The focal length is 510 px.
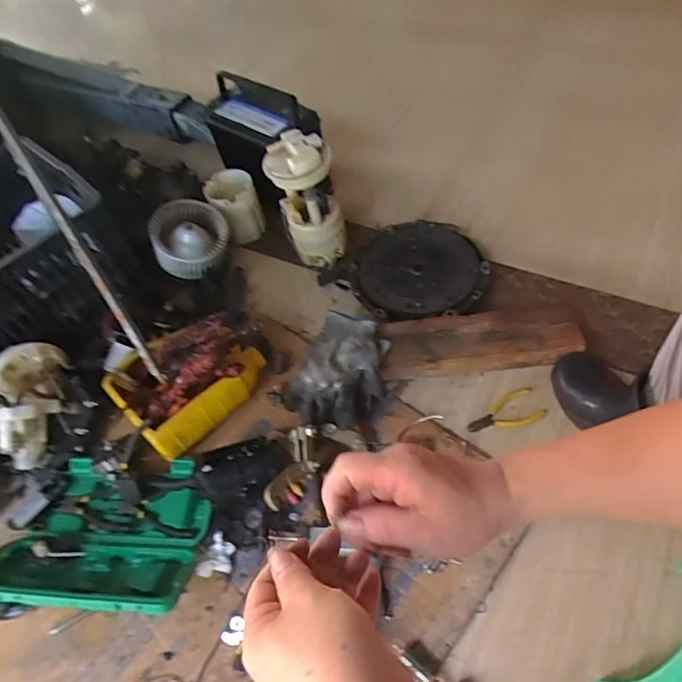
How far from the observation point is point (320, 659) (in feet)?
0.82

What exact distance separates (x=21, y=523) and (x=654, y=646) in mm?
888

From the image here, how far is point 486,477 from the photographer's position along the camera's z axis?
346 mm

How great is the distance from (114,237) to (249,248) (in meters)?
0.31

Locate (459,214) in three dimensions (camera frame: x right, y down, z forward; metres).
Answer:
(0.234, -0.249, 1.005)

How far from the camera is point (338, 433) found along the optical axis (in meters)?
0.77

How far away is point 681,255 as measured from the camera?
877mm

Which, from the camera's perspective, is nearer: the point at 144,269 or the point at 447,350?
the point at 447,350

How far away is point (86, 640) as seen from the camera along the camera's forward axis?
69.9cm

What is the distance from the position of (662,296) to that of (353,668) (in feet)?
2.86

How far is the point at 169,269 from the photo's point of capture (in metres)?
0.99

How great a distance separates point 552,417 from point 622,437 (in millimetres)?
472

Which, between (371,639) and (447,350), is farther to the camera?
(447,350)

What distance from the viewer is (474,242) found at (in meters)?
1.00

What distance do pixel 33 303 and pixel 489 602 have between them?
2.719ft

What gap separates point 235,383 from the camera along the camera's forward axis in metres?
0.82

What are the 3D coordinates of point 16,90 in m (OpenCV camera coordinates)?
(-0.969, -0.747, 1.523)

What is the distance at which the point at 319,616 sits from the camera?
0.26 meters

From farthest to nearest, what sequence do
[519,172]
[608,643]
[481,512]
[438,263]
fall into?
[519,172] → [438,263] → [608,643] → [481,512]

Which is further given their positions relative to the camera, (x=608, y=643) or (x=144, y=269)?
(x=144, y=269)

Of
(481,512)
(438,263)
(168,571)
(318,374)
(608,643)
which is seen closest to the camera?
(481,512)

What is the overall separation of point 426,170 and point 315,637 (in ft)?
3.83

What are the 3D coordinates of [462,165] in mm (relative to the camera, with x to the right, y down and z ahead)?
(297, -426, 1243)
